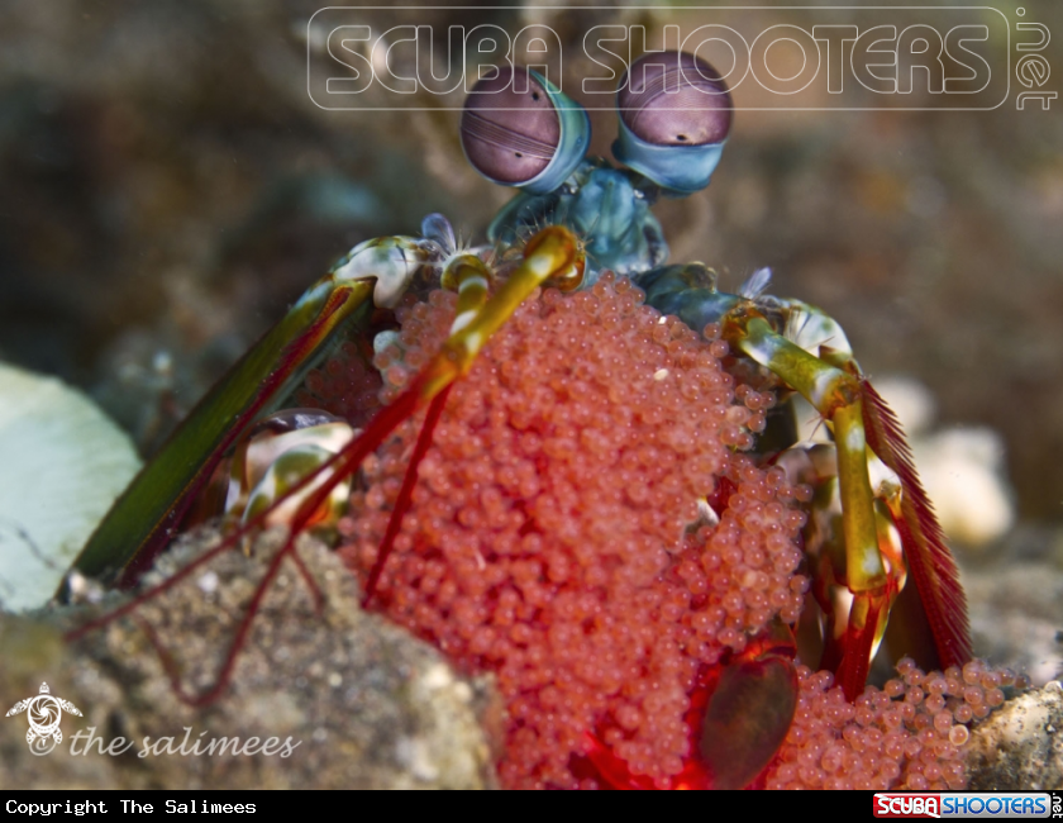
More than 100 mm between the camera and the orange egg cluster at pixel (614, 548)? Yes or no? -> no
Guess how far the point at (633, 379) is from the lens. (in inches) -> 2.7
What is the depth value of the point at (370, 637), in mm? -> 61
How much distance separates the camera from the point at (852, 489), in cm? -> 7.2
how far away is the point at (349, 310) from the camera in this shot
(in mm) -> 80
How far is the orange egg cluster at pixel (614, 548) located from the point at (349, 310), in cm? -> 2.9
